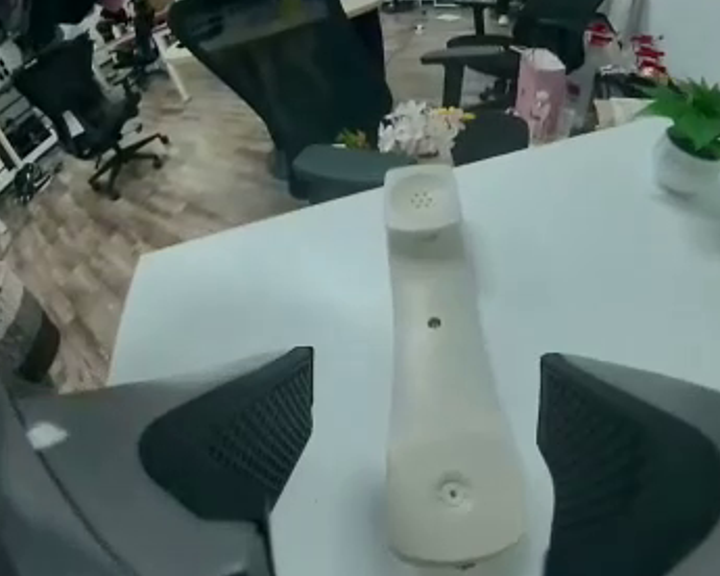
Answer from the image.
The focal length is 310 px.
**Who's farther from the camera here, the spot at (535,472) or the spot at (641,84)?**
spot at (641,84)

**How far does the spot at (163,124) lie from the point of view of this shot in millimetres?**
2223

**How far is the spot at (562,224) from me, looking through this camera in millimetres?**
193

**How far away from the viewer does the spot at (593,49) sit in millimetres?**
935

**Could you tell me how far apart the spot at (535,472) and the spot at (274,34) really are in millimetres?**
970

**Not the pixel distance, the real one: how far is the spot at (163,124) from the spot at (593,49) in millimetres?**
3028

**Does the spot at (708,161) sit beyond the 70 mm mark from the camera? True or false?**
True

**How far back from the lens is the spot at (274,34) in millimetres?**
668

